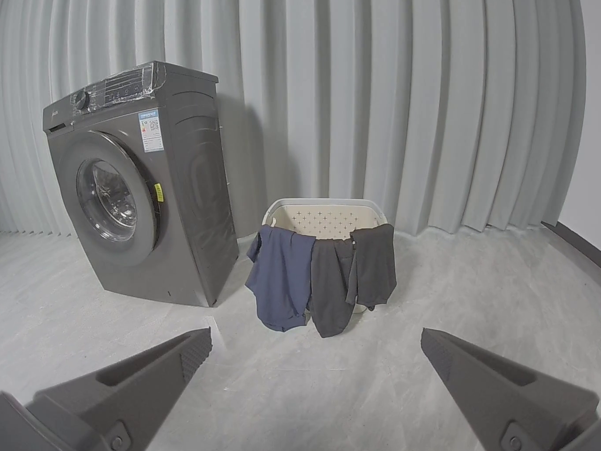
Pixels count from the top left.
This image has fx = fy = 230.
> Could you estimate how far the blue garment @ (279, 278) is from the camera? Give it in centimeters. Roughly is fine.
~68 centimeters
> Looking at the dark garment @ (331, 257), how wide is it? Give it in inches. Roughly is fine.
~4 inches
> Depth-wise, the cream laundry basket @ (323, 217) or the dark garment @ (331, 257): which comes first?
the dark garment
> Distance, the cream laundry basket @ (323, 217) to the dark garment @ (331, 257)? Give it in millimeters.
~276 millimeters
